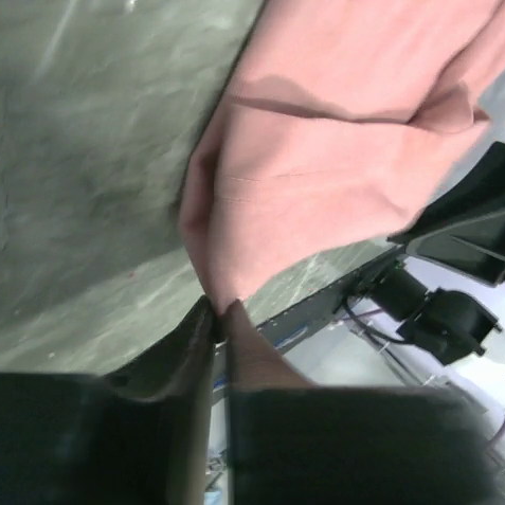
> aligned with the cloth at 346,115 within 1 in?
no
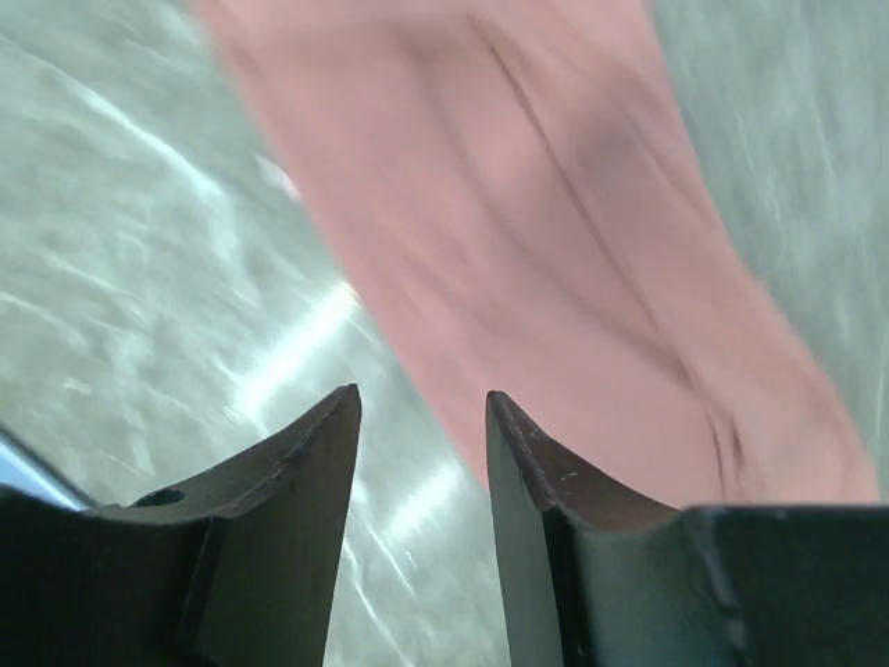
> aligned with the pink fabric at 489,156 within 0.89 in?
no
